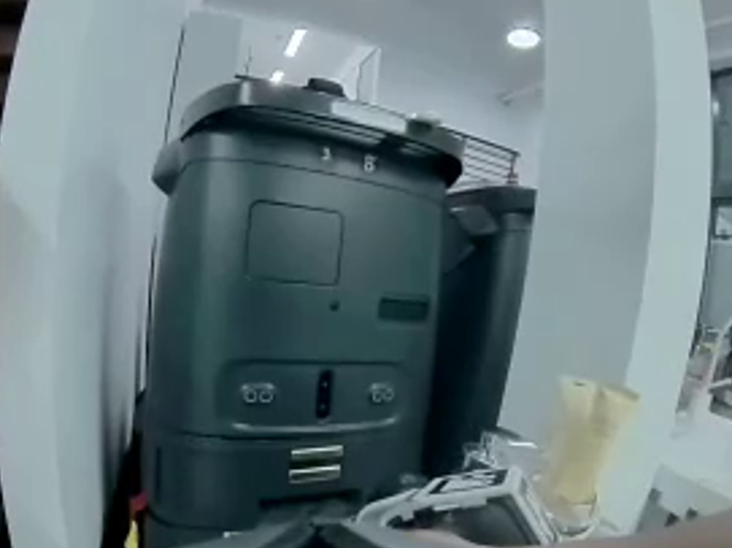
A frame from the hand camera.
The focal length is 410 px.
The physical width of the grey machine located at column 306, row 322 comes out to 517 millimeters.
Out of the grey machine located at column 306, row 322 and the white pillar located at column 63, row 187, closest to the camera is the white pillar.
